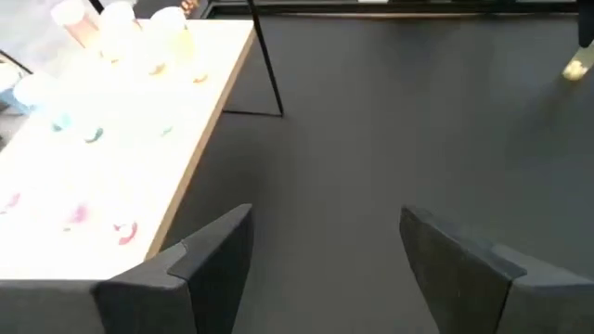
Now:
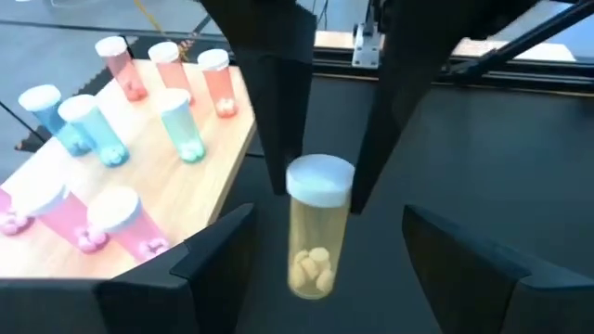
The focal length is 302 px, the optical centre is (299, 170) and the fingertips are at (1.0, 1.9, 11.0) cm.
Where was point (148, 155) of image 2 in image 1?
[120, 130]
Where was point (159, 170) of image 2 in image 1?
[129, 145]
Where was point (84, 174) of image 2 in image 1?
[60, 154]
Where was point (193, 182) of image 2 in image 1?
[162, 155]
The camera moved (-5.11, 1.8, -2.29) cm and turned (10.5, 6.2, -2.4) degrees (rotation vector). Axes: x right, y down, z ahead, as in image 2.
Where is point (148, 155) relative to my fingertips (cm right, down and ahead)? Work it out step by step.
Same point in image 1: (120, 130)
Lens distortion: small
With the camera's turn undone = (120, 130) rotated by (-10.5, -6.2, 2.4) degrees = (76, 176)
Parallax in x = 76 - 148 = -72 px
Pixels from centre = 76 - 299 = -223 px
Depth = (focal length × move right - pixels from centre × move ahead) / parallax = (302 × (-5.11) - (-223) × (-2.29)) / (-72) = (-1543.22 - 510.67) / (-72) = -2053.89 / (-72) = 28.5 cm
Right of the camera = (x - centre x) × depth / focal length = (148 - 299) × 28.5 / 302 = -14.2 cm
Down from the camera = (y - centre y) × depth / focal length = (155 - 170) × 28.5 / 302 = -1.4 cm
Offset = (right, down, depth) - fingertips = (-14.2, -1.4, 28.5) - (1.0, 1.9, 11.0) = (-15.2, -3.3, 17.5) cm
If I closed now, would that point be between the fingertips? no
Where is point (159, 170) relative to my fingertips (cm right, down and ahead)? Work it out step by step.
Same point in image 1: (129, 145)
Lens distortion: small
With the camera's turn undone = (129, 145) rotated by (-10.5, -6.2, 2.4) degrees = (83, 192)
Parallax in x = 83 - 159 = -76 px
Pixels from centre = 83 - 299 = -216 px
Depth = (focal length × move right - pixels from centre × move ahead) / parallax = (302 × (-5.11) - (-216) × (-2.29)) / (-76) = (-1543.22 - 494.64) / (-76) = -2037.86 / (-76) = 26.8 cm
Right of the camera ≈ -12.6 cm
Down from the camera ≈ 0.0 cm
Offset = (right, down, depth) - fingertips = (-12.6, 0.0, 26.8) - (1.0, 1.9, 11.0) = (-13.6, -1.9, 15.8) cm
If I closed now, would that point be between the fingertips? no
